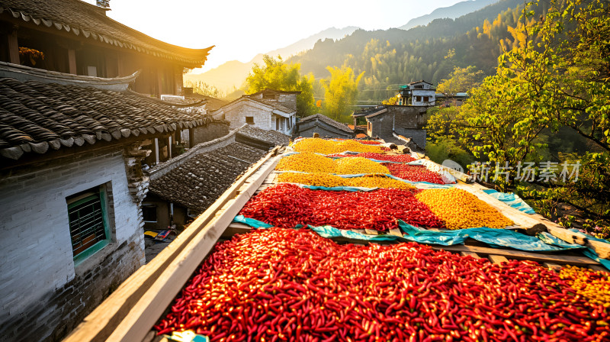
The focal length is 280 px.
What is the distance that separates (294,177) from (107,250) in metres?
3.77

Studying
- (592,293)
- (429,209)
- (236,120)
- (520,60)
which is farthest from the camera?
(236,120)

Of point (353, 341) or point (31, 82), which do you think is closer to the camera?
point (353, 341)

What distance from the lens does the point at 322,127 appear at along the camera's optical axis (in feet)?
103

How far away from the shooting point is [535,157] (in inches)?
632

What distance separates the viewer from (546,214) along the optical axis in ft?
33.7

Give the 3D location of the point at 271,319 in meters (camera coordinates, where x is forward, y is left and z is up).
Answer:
(2.33, 0.27, -1.21)

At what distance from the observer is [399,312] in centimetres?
236

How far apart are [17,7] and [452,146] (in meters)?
31.5

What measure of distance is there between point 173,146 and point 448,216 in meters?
14.1

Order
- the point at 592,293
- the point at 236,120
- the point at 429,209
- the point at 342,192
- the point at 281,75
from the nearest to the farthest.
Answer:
the point at 592,293
the point at 429,209
the point at 342,192
the point at 236,120
the point at 281,75

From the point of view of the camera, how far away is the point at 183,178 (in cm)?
1087

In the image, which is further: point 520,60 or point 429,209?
point 520,60

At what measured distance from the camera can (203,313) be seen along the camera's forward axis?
2389mm

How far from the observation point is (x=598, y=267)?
10.3 feet

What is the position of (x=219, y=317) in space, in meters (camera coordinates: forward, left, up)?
(2.34, 0.71, -1.20)

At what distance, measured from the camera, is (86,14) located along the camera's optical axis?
37.2 feet

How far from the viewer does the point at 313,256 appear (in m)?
3.07

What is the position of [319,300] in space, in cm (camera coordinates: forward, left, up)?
(247, -12, -112)

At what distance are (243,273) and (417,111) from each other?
32564 millimetres

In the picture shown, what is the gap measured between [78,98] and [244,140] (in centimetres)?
1370

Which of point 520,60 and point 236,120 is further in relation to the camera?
point 236,120

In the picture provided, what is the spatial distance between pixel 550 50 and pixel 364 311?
12.3 metres
